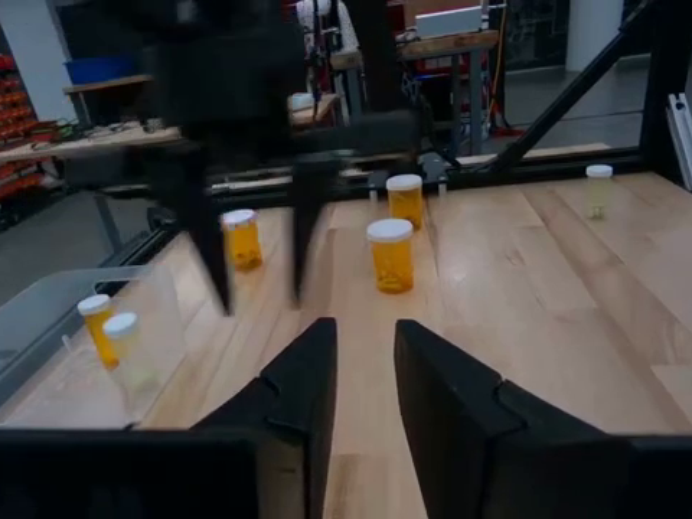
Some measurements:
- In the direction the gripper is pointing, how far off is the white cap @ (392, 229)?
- 13.7 inches.
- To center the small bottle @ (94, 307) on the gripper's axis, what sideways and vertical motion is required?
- Left by 8.5 inches / down by 4.6 inches.
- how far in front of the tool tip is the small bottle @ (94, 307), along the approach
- 10.6 inches.
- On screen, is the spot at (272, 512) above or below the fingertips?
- Below.
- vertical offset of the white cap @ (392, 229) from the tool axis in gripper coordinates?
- Down by 2.7 inches.
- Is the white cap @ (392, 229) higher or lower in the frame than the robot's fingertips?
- Higher.
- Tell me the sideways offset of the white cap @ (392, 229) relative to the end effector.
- Right by 2.0 inches.
